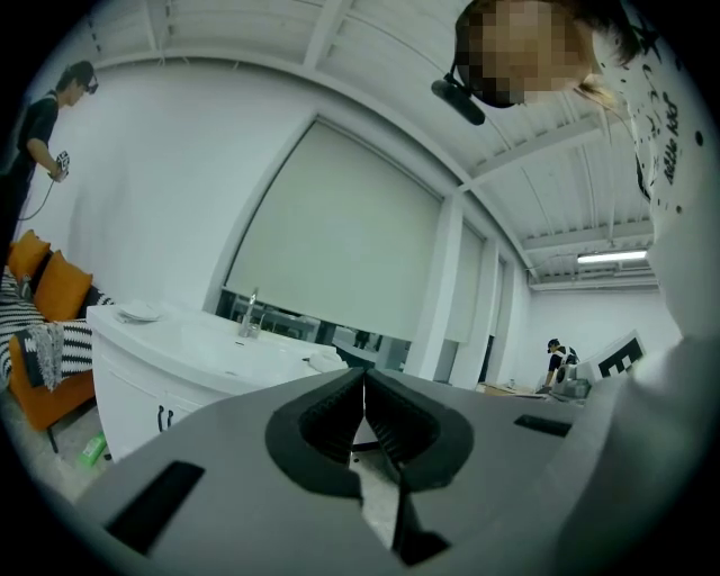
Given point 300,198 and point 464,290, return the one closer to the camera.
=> point 300,198
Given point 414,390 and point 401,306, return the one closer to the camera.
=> point 414,390
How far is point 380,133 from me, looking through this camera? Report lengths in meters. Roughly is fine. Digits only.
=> 1.2
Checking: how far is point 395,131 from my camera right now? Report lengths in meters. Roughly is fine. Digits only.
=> 1.3
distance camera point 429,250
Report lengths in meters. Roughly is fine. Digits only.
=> 1.6
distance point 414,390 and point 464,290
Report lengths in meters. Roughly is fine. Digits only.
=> 2.2
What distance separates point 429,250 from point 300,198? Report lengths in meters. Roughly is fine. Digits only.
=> 1.2
